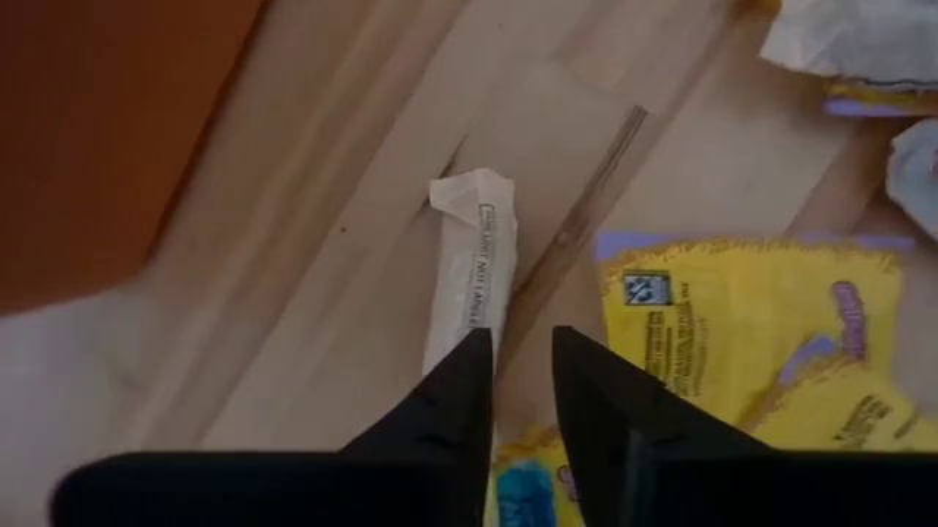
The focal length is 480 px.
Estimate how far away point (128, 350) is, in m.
0.161
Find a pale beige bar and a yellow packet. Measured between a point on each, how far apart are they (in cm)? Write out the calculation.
Pale beige bar: at (468, 251), depth ~ 14.2 cm
Yellow packet: at (733, 337), depth ~ 12.4 cm
Difference in the image plane ~ 7.4 cm
Depth difference = 14.2 - 12.4 = 1.8 cm
Straight-line distance = sqrt(difference in the image plane**2 + depth difference**2) = sqrt(7.4**2 + 1.8**2) = 7.6 cm
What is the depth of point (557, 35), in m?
0.140
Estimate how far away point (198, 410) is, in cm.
15.7
